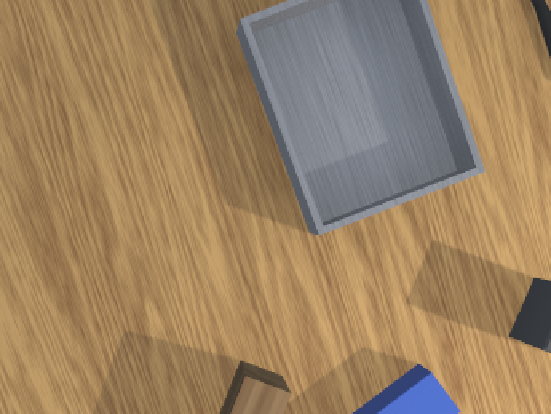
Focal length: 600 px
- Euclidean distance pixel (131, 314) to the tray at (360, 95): 18.6 centimeters
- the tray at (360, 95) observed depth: 36.5 centimeters
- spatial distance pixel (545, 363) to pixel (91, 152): 30.4 centimeters
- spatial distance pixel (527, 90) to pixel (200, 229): 21.1 centimeters
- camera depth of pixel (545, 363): 38.3 centimeters
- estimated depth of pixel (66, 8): 34.5 centimeters
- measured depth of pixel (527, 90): 38.2 centimeters
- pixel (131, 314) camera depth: 34.9 centimeters
